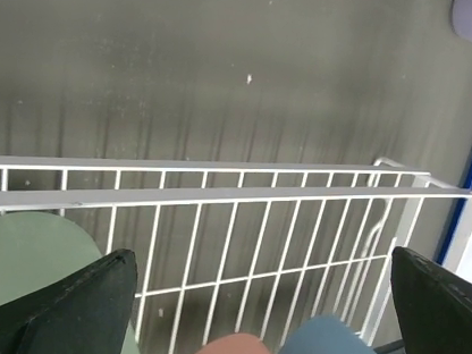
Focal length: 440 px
required lateral move for the light green cup located at (15, 254): left
depth at the light green cup located at (15, 254): 19.0 cm
